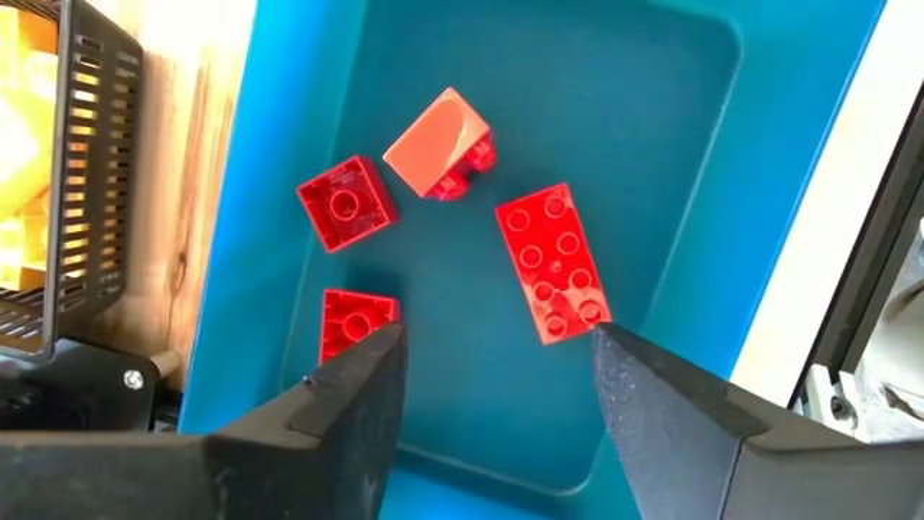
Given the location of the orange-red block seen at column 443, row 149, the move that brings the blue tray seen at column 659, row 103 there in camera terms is 3.6 in to the left, 1.4 in down and 2.2 in back.
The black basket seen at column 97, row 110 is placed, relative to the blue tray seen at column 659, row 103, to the left in this shot.
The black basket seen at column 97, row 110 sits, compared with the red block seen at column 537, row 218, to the left in the photo.
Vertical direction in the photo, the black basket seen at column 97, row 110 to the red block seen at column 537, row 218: down.
